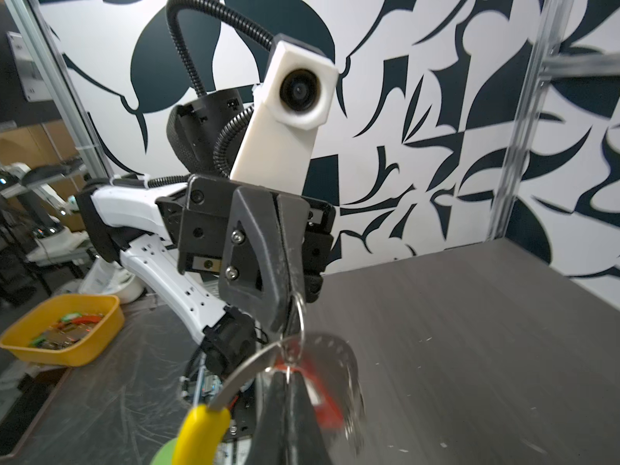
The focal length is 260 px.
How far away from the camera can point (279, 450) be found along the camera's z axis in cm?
5.8

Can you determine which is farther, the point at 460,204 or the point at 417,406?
the point at 460,204

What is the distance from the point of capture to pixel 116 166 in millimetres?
569

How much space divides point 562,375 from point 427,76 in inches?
23.29

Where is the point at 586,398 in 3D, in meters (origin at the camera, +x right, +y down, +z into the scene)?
(0.418, 0.237, 0.436)

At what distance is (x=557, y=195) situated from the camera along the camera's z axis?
676 millimetres

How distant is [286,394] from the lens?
0.254 feet

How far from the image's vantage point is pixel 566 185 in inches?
25.78

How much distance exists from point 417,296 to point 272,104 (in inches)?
23.69

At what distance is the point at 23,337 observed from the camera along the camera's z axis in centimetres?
56.2

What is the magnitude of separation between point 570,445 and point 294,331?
0.516m

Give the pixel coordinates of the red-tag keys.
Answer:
(317, 388)

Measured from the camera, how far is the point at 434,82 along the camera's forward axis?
0.633 metres

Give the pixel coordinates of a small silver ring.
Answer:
[297, 318]

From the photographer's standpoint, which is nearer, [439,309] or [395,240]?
[439,309]

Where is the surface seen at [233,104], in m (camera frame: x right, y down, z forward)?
(-0.065, -0.100, 0.215)

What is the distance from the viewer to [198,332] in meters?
0.404

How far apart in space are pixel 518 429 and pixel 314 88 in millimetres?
522

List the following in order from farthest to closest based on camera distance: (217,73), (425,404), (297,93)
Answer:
(217,73) → (425,404) → (297,93)
